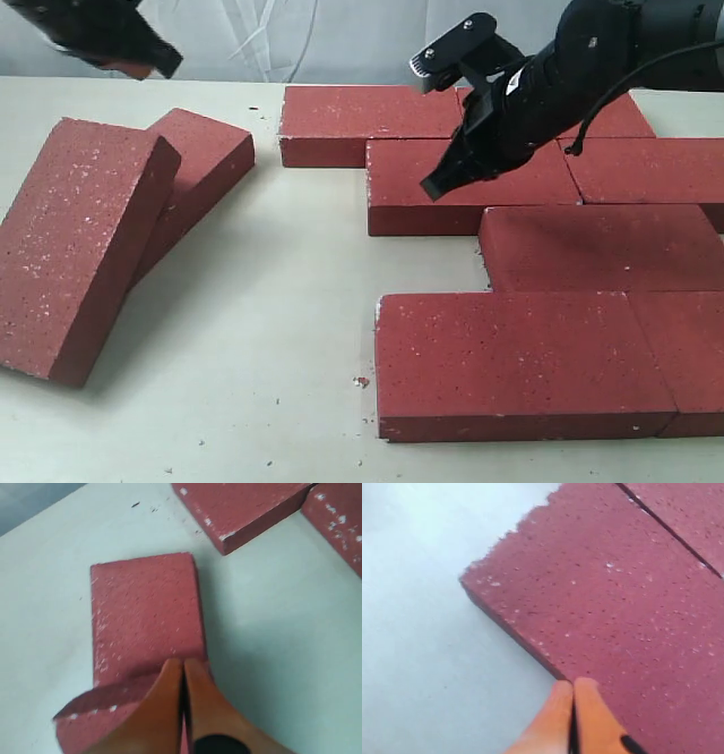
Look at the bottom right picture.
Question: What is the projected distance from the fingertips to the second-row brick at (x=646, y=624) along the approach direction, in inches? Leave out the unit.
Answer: 3.5

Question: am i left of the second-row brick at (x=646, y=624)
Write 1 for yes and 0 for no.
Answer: 1

